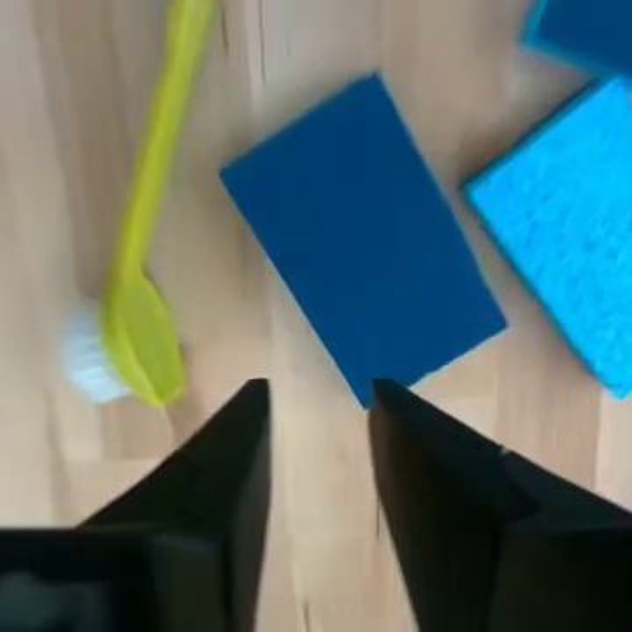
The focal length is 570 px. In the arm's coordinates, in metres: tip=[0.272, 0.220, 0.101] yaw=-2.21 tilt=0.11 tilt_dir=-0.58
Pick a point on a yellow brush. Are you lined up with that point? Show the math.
Yellow brush: pixel (141, 330)
Where the gripper would land: (310, 296)
Error right in the image ≈ -0.058 m
Error up in the image ≈ -0.009 m
Image right, in the arm's axes = (cos(yaw), sin(yaw)) = (cos(-2.21), sin(-2.21)) = (-0.597, -0.803)
Image up, in the arm's axes = (-sin(yaw), cos(yaw)) = (0.803, -0.597)
Move = error right × image right + error up × image up = -0.058 × (-0.597, -0.803) + (-0.009) × (0.803, -0.597) = (0.027, 0.052) m
Target = tip + move = (0.272, 0.220) + (0.027, 0.052) = (0.299, 0.272) m
Distance to move = √(0.027² + 0.052²) = 0.059 m
Lined up (within 0.02 m)? 0.059 ≥ 0.02, so no
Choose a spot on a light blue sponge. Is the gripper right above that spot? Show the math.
Light blue sponge: pixel (606, 229)
Where the gripper would land: (310, 296)
Error right in the image ≈ 0.106 m
Error up in the image ≈ 0.023 m
Image right, in the arm's axes = (cos(yaw), sin(yaw)) = (cos(-2.21), sin(-2.21)) = (-0.597, -0.803)
Image up, in the arm's axes = (-sin(yaw), cos(yaw)) = (0.803, -0.597)
Move = error right × image right + error up × image up = 0.106 × (-0.597, -0.803) + 0.023 × (0.803, -0.597) = (-0.045, -0.099) m
Target = tip + move = (0.272, 0.220) + (-0.045, -0.099) = (0.227, 0.121) m
Distance to move = √((-0.045)² + (-0.099)²) = 0.109 m
Lined up (within 0.02 m)? 0.109 ≥ 0.02, so no
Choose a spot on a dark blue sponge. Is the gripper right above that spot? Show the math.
Dark blue sponge: pixel (360, 237)
Where the gripper would land: (310, 296)
Error right in the image ≈ 0.017 m
Error up in the image ≈ 0.021 m
Image right, in the arm's axes = (cos(yaw), sin(yaw)) = (cos(-2.21), sin(-2.21)) = (-0.597, -0.803)
Image up, in the arm's axes = (-sin(yaw), cos(yaw)) = (0.803, -0.597)
Move = error right × image right + error up × image up = 0.017 × (-0.597, -0.803) + 0.021 × (0.803, -0.597) = (0.007, -0.026) m
Target = tip + move = (0.272, 0.220) + (0.007, -0.026) = (0.279, 0.194) m
Distance to move = √(0.007² + (-0.026)²) = 0.027 m
Lined up (within 0.02 m)? 0.027 ≥ 0.02, so no
